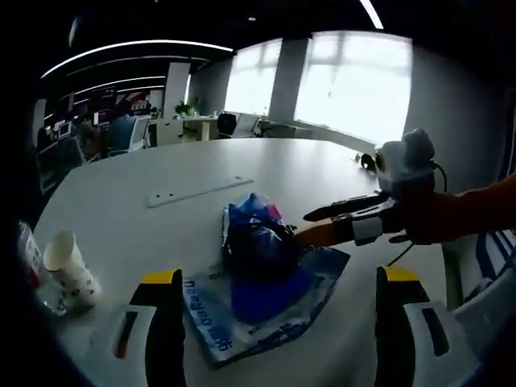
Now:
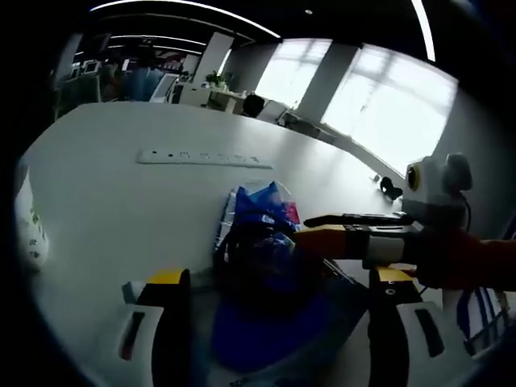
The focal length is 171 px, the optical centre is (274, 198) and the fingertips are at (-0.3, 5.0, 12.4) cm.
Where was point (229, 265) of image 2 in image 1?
[233, 255]
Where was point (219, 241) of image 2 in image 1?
[223, 244]
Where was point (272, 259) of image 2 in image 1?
[261, 245]
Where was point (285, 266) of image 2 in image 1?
[273, 247]
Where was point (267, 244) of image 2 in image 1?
[254, 236]
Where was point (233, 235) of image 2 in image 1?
[230, 237]
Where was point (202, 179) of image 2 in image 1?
[201, 206]
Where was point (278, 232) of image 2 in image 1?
[261, 227]
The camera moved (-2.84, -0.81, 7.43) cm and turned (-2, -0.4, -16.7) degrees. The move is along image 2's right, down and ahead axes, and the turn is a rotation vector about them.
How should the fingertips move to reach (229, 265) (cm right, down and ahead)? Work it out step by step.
Same point in image 1: (233, 255)
Lens distortion: small
Corrected for the turn = (233, 255) rotated by (2, 0.4, 16.7) degrees = (221, 235)
Disparity in y = 235 - 265 = -30 px
Pixels from centre = 235 - 198 = 37 px
Depth = (focal length * move down - pixels from centre * move ahead) / disparity = (171 * (-0.81) - 37 * 7.43) / (-30) = (-138.51 - 274.91) / (-30) = -413.42 / (-30) = 13.8 cm
Right of the camera ≈ -3.9 cm
Down from the camera ≈ 5.8 cm
From the fingertips = (right, down, depth) - fingertips = (-3.9, 5.8, 13.8) - (-0.3, 5.0, 12.4) = (-3.6, 0.8, 1.4) cm
Between the fingers? maybe
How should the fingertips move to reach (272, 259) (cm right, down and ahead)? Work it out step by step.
Same point in image 1: (261, 245)
Lens distortion: small
Corrected for the turn = (261, 245) rotated by (2, 0.4, 16.7) degrees = (250, 233)
Disparity in y = 233 - 259 = -26 px
Pixels from centre = 233 - 198 = 35 px
Depth = (focal length * move down - pixels from centre * move ahead) / disparity = (171 * (-0.81) - 35 * 7.43) / (-26) = (-138.51 - 260.05) / (-26) = -398.56 / (-26) = 15.3 cm
Right of the camera ≈ -0.2 cm
Down from the camera ≈ 5.7 cm
From the fingertips = (right, down, depth) - fingertips = (-0.2, 5.7, 15.3) - (-0.3, 5.0, 12.4) = (0.1, 0.7, 2.9) cm
Between the fingers? no
